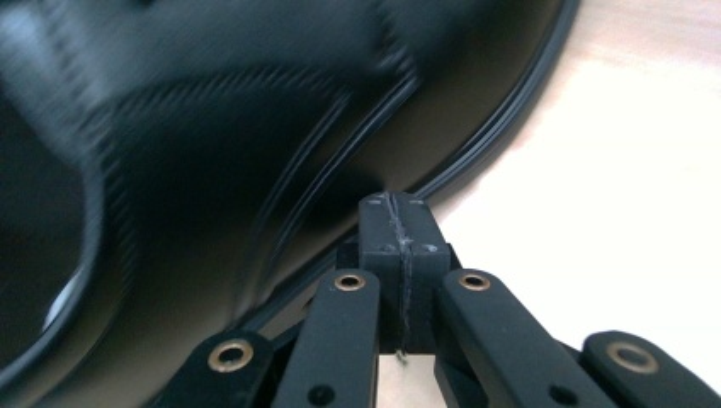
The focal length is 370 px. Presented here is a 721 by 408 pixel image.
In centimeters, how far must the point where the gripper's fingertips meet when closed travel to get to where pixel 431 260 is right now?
3.5

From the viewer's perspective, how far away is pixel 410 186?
4.49 inches

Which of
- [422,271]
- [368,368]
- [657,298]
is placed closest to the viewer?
[368,368]

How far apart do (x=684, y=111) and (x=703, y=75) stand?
0.014 m

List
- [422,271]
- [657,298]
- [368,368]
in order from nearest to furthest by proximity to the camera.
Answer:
[368,368] → [422,271] → [657,298]

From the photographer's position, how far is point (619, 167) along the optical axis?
119 millimetres

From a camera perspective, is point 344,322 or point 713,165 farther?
point 713,165

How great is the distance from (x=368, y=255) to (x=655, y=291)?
8.9 cm

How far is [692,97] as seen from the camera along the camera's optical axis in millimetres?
119

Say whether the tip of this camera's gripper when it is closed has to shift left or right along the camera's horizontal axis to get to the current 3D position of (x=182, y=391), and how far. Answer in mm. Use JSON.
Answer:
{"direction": "left", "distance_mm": 33}

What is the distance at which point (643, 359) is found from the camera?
55 millimetres

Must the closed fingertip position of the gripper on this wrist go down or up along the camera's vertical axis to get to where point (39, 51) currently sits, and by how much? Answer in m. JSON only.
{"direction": "up", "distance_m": 0.032}

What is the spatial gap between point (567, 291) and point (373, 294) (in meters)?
0.076

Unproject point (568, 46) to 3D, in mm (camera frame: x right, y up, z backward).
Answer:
(76, 57, -134)

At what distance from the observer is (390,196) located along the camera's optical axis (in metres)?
0.104

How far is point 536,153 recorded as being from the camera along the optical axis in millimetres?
129

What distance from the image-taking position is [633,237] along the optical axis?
0.366 ft

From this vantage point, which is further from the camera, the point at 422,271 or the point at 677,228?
the point at 677,228

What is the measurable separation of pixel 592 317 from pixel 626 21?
0.108m

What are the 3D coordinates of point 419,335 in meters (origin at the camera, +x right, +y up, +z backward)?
(0.013, -0.030, -0.084)

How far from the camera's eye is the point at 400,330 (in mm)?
84

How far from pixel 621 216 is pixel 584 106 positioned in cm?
4.1

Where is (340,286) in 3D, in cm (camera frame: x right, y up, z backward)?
(-0.4, -1.6, -7.1)

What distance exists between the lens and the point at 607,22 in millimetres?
137

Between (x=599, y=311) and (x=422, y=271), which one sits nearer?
(x=422, y=271)

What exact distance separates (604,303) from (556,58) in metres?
0.081

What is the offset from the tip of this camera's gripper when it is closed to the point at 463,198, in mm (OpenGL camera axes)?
(24, 8, -5)
